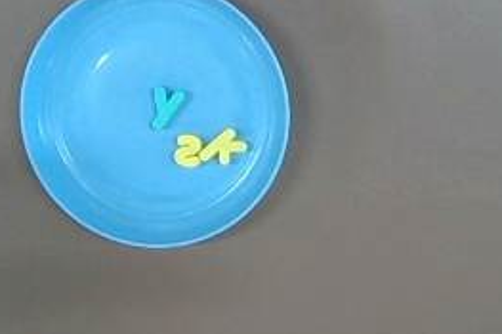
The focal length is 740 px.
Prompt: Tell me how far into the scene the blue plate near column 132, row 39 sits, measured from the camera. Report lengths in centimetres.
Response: 55.1 centimetres

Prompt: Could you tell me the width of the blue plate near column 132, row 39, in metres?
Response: 0.197 metres

